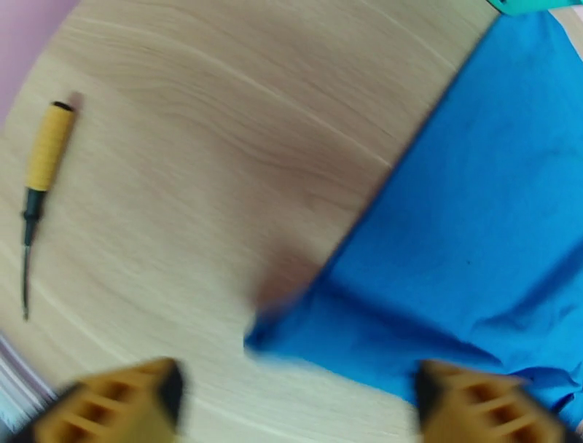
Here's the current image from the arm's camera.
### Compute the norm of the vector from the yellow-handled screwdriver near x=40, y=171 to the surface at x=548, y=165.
36.2 cm

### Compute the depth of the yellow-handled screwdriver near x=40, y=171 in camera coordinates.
13.0 cm

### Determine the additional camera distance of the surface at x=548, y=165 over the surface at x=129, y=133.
2.4 cm

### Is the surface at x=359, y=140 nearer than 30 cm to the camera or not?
Yes

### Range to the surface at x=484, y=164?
16.8 cm

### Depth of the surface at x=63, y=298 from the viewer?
15.3 cm

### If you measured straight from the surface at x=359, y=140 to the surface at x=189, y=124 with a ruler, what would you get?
9.4 cm

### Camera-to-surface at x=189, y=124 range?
15.3 cm

